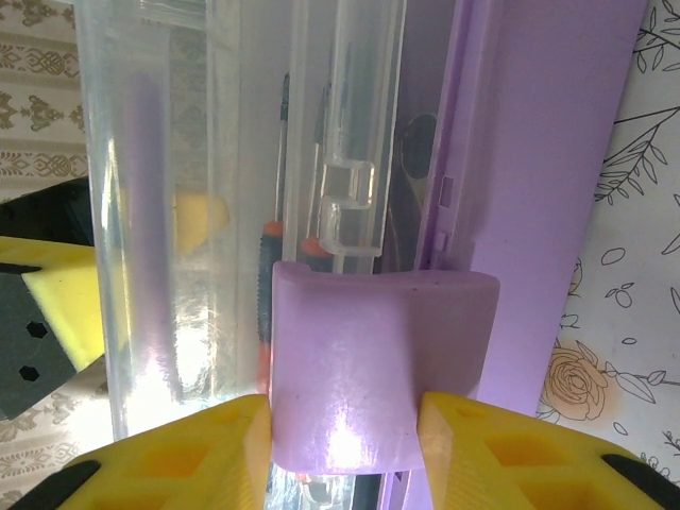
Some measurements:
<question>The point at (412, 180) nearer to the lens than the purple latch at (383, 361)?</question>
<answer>No</answer>
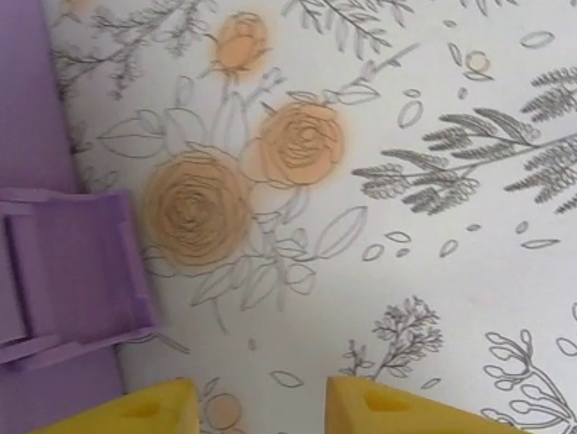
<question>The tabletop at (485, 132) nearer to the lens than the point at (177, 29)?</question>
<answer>Yes</answer>
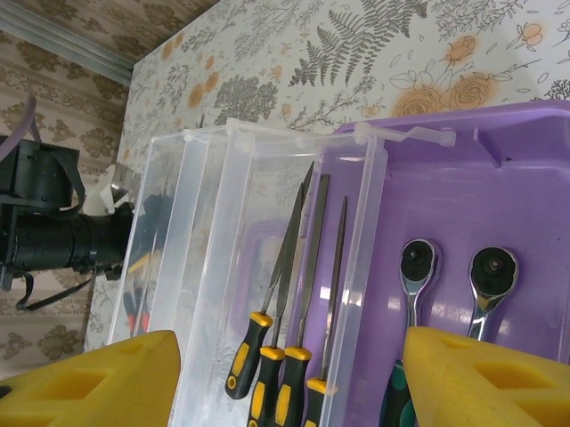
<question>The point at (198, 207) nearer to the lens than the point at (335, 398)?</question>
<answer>No</answer>
